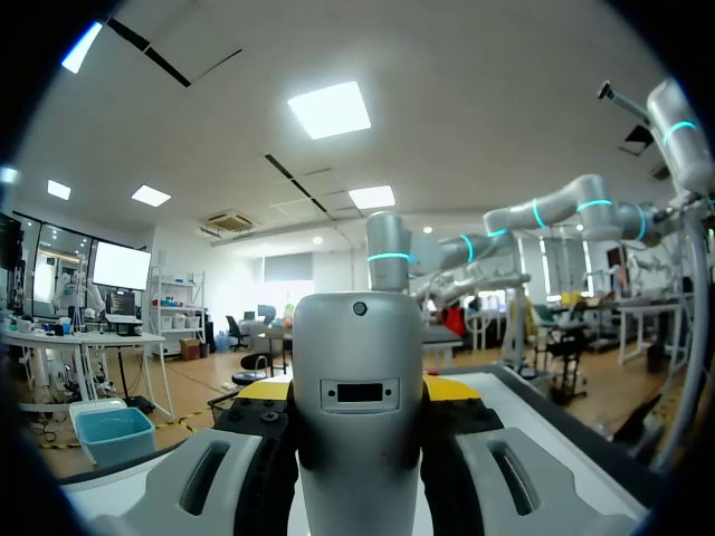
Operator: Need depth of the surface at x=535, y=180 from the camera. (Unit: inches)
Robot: About 101.9 in.
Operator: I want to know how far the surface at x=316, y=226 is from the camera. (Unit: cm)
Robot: The camera is 432.9 cm from the surface at x=316, y=226.
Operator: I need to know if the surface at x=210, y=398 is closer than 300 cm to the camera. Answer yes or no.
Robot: yes
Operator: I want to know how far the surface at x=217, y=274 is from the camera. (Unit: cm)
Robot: 476.3 cm, roughly.
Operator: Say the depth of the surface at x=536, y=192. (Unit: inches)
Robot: 115.1 in.
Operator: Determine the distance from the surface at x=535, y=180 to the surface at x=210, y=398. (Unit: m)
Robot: That's roughly 5.047 m.
